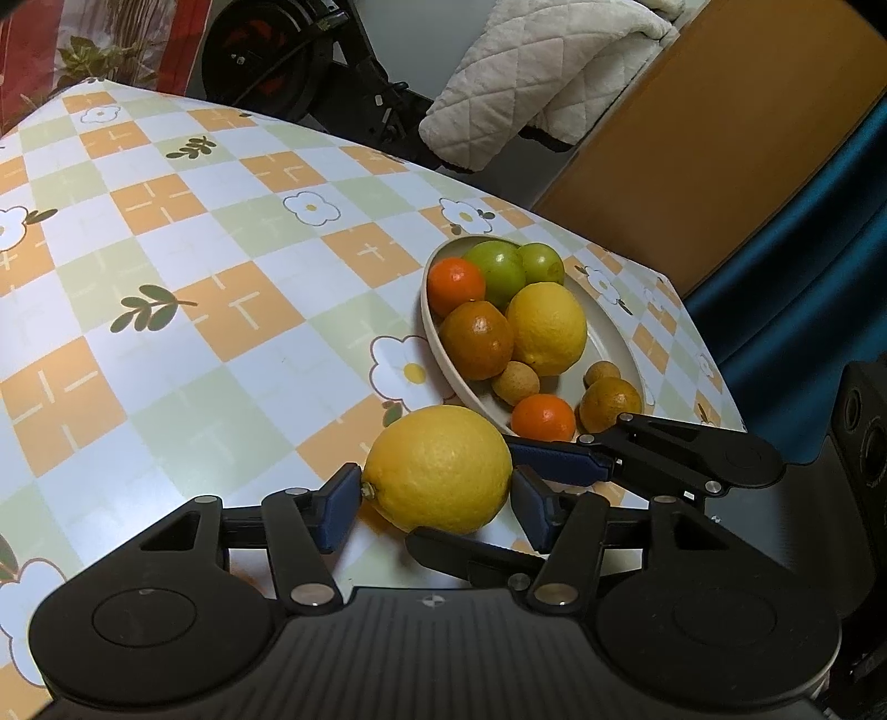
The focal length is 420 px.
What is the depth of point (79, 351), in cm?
14.5
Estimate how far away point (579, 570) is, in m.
0.07
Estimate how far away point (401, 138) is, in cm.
89.2
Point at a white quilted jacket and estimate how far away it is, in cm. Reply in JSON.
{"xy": [527, 83], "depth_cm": 58.8}
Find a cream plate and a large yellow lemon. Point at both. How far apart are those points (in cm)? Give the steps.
Cream plate: pixel (610, 344), depth ≈ 33.4 cm
Large yellow lemon: pixel (438, 471), depth ≈ 14.0 cm
Difference in the image plane ≈ 16.2 cm
Depth difference = 33.4 - 14.0 = 19.4 cm
Distance = √(difference in the image plane² + depth difference²) = √(16.2² + 19.4²) = 25.3 cm
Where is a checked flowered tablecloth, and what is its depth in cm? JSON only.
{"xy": [194, 333], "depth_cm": 18.4}
